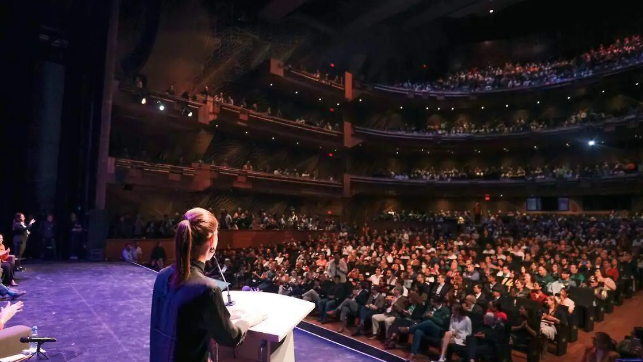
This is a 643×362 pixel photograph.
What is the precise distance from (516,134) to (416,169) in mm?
5947

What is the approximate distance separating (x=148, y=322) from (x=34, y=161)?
9221 millimetres

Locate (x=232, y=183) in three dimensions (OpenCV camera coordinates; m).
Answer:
(-3.61, 0.10, 16.40)

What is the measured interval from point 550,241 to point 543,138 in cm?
899

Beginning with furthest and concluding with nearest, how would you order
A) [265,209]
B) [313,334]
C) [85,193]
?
[265,209]
[85,193]
[313,334]

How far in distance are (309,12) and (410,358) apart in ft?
61.2

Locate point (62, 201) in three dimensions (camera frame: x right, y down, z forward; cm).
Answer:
(-751, 60, 1135)

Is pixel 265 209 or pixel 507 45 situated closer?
pixel 265 209

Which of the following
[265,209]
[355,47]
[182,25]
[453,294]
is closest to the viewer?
[453,294]

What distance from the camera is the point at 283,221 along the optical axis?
18709 mm

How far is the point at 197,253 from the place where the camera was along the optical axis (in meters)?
1.50

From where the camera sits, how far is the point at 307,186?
64.2ft

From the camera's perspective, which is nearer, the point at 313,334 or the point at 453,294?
the point at 313,334

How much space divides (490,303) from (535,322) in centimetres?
70

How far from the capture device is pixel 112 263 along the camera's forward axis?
9.74 m

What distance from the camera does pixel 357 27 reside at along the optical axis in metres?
23.0

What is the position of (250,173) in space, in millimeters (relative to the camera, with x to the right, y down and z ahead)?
(-2994, -322, 16930)

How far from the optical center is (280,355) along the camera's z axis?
1.83 m

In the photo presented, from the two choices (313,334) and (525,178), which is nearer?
(313,334)

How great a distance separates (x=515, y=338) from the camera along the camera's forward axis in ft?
22.4

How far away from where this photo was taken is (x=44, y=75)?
37.9ft

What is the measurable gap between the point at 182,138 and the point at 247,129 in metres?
2.83

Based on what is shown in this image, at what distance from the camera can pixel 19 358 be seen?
7.61ft
